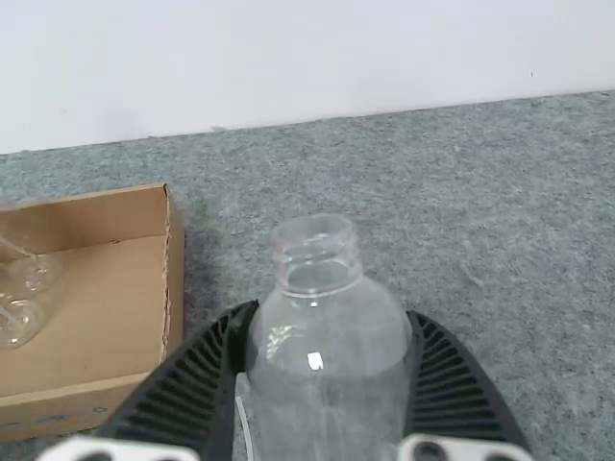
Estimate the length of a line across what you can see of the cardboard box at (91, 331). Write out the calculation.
True span ≈ 16.4 cm
Edges: (91, 194), (91, 426)
Span in the image = 426 - 194 = 232 px
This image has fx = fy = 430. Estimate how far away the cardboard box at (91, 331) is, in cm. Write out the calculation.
Depth = focal length * true span / span in the image = 430 * 16.4 / 232 = 30.4 cm
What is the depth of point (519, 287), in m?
0.33
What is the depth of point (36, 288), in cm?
33.5
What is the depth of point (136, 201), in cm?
33.6
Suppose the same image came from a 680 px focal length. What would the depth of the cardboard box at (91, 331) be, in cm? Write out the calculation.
Depth = focal length * true span / span in the image = 680 * 16.4 / 232 = 48.1 cm
